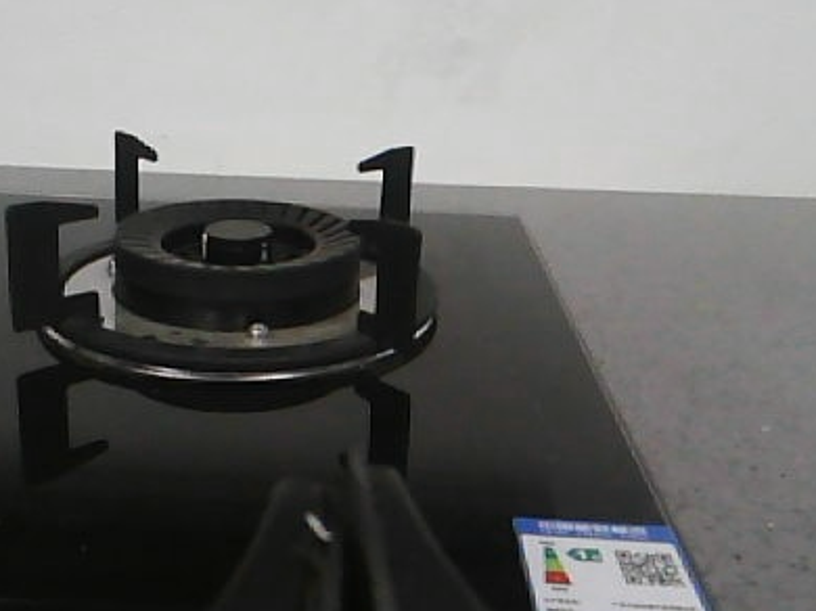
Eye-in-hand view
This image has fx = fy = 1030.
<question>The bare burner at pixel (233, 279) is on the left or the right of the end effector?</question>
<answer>Left, judging by the image.</answer>
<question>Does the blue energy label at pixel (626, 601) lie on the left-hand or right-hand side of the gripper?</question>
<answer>I'd say right.</answer>
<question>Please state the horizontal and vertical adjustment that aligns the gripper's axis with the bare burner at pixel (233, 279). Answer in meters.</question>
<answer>Shift 0.040 m to the left and 0.075 m down.</answer>
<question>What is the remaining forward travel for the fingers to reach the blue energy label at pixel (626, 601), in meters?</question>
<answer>About 0.124 m.</answer>
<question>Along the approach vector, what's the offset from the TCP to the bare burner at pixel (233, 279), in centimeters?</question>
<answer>28.4 cm in the pointing direction.</answer>
